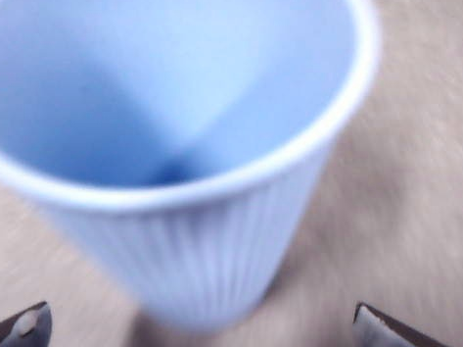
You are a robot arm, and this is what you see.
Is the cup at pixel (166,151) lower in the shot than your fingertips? No.
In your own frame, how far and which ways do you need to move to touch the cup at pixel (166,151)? For the jaws to reach the cup at pixel (166,151), they need to travel 1.2 centimetres to the left, 4.4 centimetres up and 2.7 centimetres forward.
